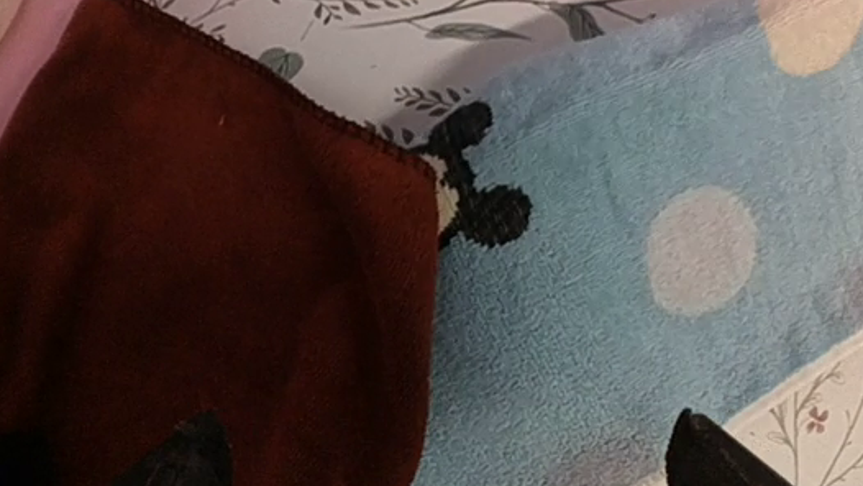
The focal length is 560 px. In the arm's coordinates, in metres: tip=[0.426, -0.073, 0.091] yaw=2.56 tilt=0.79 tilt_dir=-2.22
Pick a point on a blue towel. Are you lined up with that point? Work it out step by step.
Blue towel: at (688, 199)
Where the gripper would land, going straight down: (435, 412)
Gap right in the image ≈ 0.085 m
Gap up in the image ≈ 0.067 m
Image right, in the arm's axes = (cos(yaw), sin(yaw)) = (cos(2.56), sin(2.56)) = (-0.836, 0.549)
Image up, in the arm's axes = (-sin(yaw), cos(yaw)) = (-0.549, -0.836)
Move = gap right * image right + gap up * image up = 0.085 * (-0.836, 0.549) + 0.067 * (-0.549, -0.836) = (-0.108, -0.009) m
Goal = tip + move = (0.426, -0.073) + (-0.108, -0.009) = (0.318, -0.082) m
Length of the move = sqrt((-0.108)^2 + (-0.009)^2) = 0.108 m
Lined up (within 0.02 m)? 0.108 >= 0.02, so no
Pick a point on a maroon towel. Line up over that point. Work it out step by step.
Maroon towel: at (199, 245)
Where the gripper would land, going straight down: (435, 412)
Gap right in the image ≈ -0.083 m
Gap up in the image ≈ 0.053 m
Image right, in the arm's axes = (cos(yaw), sin(yaw)) = (cos(2.56), sin(2.56)) = (-0.836, 0.549)
Image up, in the arm's axes = (-sin(yaw), cos(yaw)) = (-0.549, -0.836)
Move = gap right * image right + gap up * image up = -0.083 * (-0.836, 0.549) + 0.053 * (-0.549, -0.836) = (0.040, -0.090) m
Goal = tip + move = (0.426, -0.073) + (0.040, -0.090) = (0.466, -0.163) m
Length of the move = sqrt(0.040^2 + (-0.090)^2) = 0.098 m
Lined up to begin with (within 0.02 m)? 0.098 >= 0.02, so no
